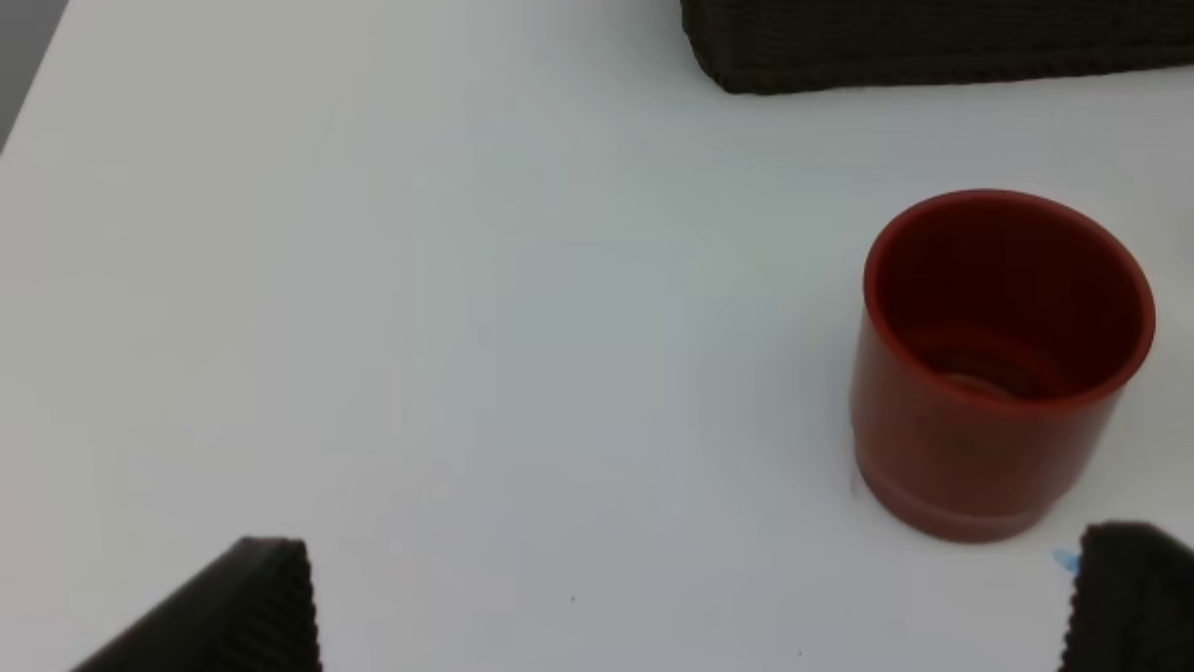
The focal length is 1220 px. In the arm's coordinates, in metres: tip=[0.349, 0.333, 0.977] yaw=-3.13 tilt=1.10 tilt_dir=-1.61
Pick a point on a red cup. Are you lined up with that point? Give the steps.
Red cup: pixel (1004, 353)
Going straight down, the gripper lands: below the picture
Gap right in the picture ≈ 0.145 m
Gap up in the picture ≈ 0.202 m
Picture right, in the arm's axes = (cos(yaw), sin(yaw)) = (cos(-3.13), sin(-3.13)) = (-1.000, -0.012)
Picture up, in the arm's axes = (-sin(yaw), cos(yaw)) = (0.012, -1.000)
Move = gap right × picture right + gap up × picture up = 0.145 × (-1.000, -0.012) + 0.202 × (0.012, -1.000) = (-0.143, -0.204) m
Goal = tip + move = (0.349, 0.333) + (-0.143, -0.204) = (0.206, 0.129) m
Length of the move = √((-0.143)² + (-0.204)²) = 0.249 m
Lined up (within 0.02 m)? 0.249 ≥ 0.02, so no
